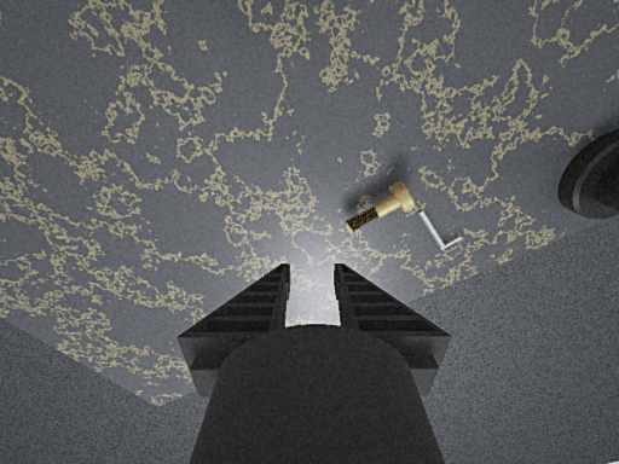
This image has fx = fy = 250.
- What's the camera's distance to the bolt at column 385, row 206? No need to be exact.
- 25 cm
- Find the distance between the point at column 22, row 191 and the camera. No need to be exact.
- 25 cm
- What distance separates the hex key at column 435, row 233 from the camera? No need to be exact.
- 28 cm
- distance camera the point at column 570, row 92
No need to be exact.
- 22 cm
